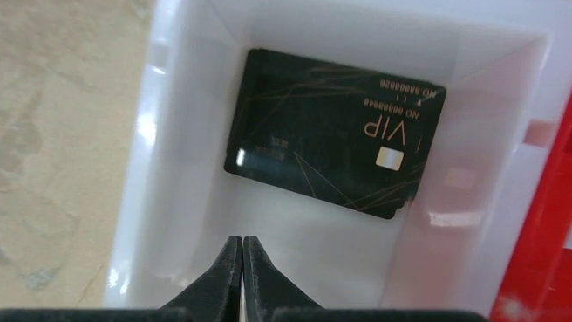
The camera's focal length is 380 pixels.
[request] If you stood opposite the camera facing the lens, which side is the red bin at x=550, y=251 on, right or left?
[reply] Left.
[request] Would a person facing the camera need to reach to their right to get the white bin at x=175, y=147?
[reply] Yes.
